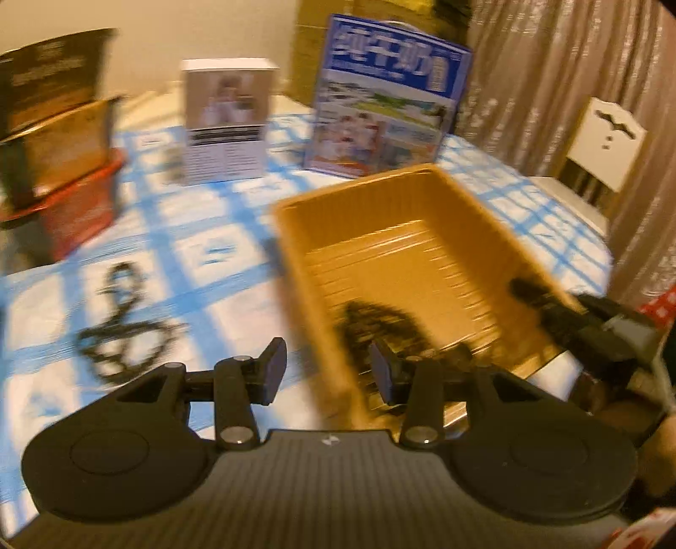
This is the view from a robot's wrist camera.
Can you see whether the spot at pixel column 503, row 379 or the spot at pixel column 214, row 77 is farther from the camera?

The spot at pixel column 214, row 77 lies farther out.

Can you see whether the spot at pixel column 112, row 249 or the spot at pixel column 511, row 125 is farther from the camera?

The spot at pixel column 511, row 125 lies farther out.

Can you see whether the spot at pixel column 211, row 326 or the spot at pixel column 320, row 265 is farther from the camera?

The spot at pixel column 320, row 265 lies farther out.

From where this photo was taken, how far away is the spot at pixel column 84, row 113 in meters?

It's roughly 0.226 m from the lens.

